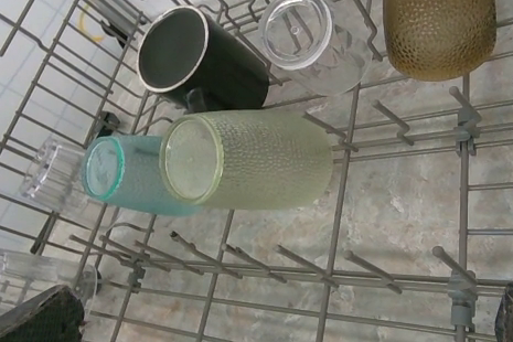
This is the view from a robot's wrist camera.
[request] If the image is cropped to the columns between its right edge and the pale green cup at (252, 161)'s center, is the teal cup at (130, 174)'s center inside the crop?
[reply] no
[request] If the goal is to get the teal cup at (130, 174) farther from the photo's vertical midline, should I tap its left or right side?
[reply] right
